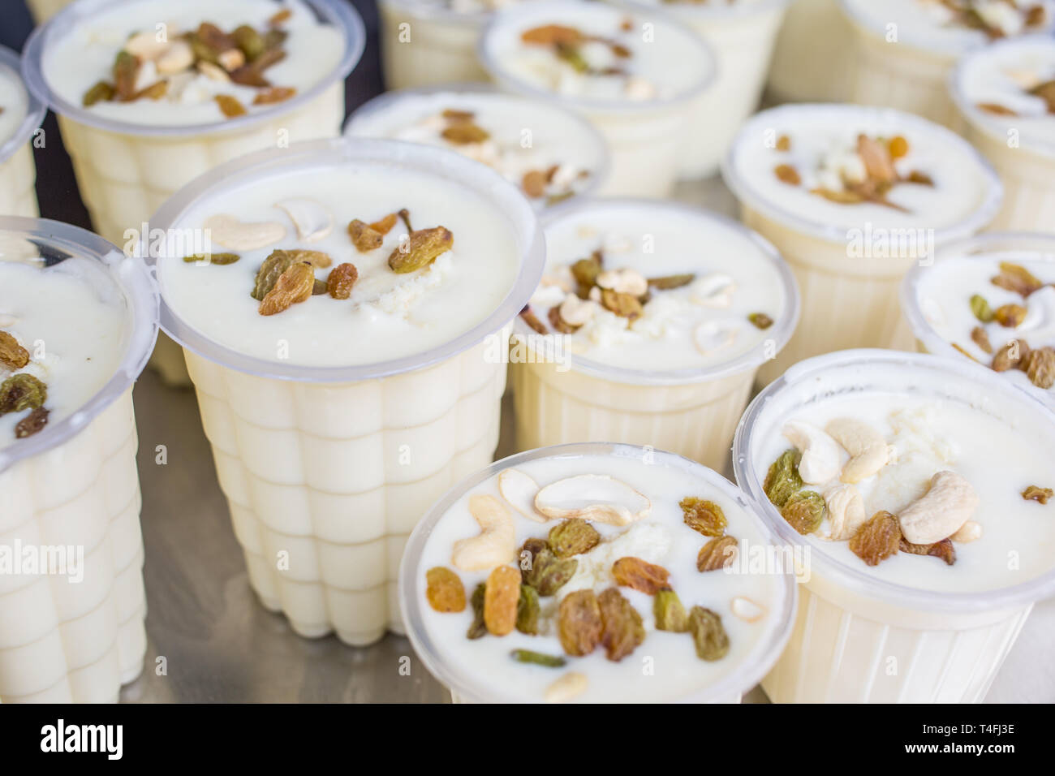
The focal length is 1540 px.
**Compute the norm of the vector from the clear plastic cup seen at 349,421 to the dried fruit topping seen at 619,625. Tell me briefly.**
Just about 8.3 cm.

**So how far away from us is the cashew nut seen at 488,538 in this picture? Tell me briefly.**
Maybe 35.0 cm.

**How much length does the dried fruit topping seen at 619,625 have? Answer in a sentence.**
It's about 1.5 cm long.

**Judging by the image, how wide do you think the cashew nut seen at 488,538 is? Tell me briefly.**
roughly 1.3 cm

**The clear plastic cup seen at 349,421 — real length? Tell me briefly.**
Somewhere around 12.7 cm.

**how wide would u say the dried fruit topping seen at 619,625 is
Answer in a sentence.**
I'd say 0.8 cm.

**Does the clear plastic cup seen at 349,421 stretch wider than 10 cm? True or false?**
False.

